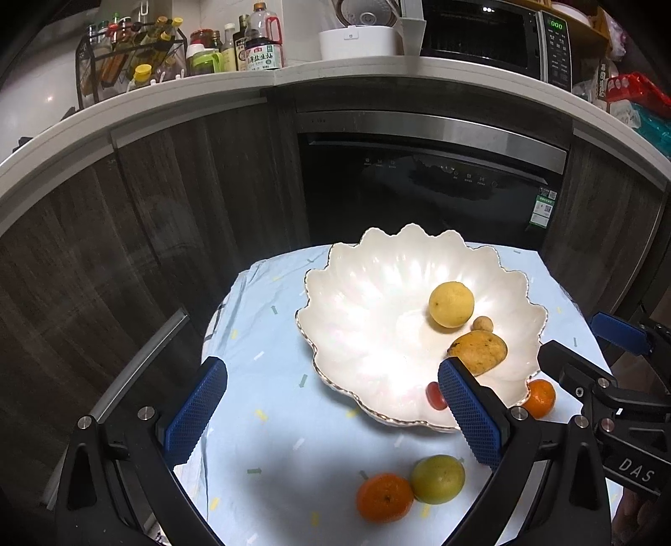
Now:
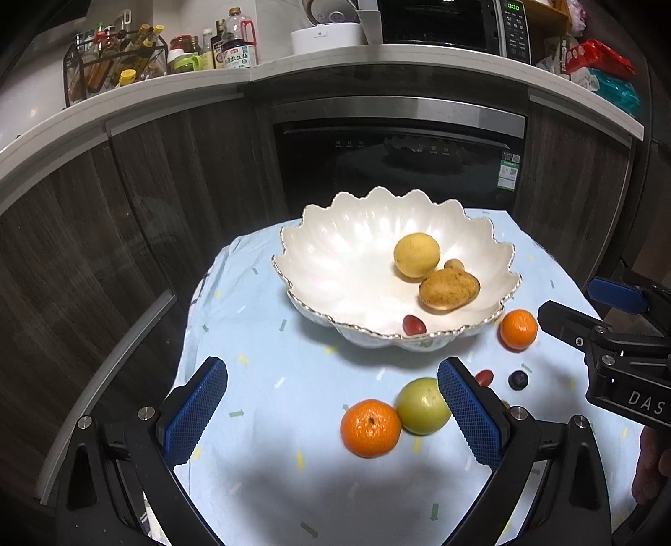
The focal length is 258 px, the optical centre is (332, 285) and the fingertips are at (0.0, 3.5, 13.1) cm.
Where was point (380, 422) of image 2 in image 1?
[396, 499]
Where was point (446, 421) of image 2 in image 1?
[456, 493]
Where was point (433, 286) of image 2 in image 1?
[462, 355]
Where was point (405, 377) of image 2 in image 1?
[422, 445]
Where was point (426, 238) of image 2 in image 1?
[459, 288]
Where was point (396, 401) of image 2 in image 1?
[411, 475]
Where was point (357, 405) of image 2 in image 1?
[375, 480]
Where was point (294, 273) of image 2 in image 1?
[317, 328]
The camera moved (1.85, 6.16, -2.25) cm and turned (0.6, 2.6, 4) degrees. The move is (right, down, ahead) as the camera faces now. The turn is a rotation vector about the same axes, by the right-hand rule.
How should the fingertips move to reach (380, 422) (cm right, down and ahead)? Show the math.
Match in image 1: (396, 499)
Lens distortion: too large to triangulate
Depth ≈ 16.4 cm
Right of the camera ≈ 3.5 cm
Down from the camera ≈ 9.8 cm
Offset = (right, down, depth) - fingertips = (3.5, 9.8, 16.4) - (0.0, 3.5, 13.1) = (3.5, 6.3, 3.3) cm
Between the fingers? no
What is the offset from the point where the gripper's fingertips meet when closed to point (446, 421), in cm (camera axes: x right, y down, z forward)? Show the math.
Match in image 1: (456, 493)
Lens distortion: too large to triangulate
Depth ≈ 16.8 cm
Right of the camera ≈ 8.9 cm
Down from the camera ≈ 10.6 cm
Offset = (right, down, depth) - fingertips = (8.9, 10.6, 16.8) - (0.0, 3.5, 13.1) = (8.9, 7.1, 3.7) cm
Between the fingers? no
